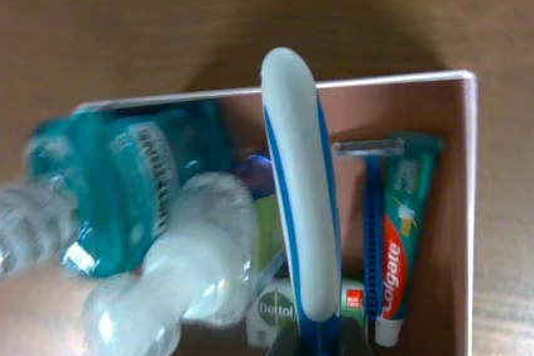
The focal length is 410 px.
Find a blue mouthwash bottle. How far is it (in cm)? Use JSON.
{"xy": [80, 216], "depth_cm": 16.7}
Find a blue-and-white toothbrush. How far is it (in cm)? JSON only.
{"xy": [293, 111], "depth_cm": 6.2}
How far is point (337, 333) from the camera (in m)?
0.084
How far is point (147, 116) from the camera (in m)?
0.220
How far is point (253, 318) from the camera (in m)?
0.294
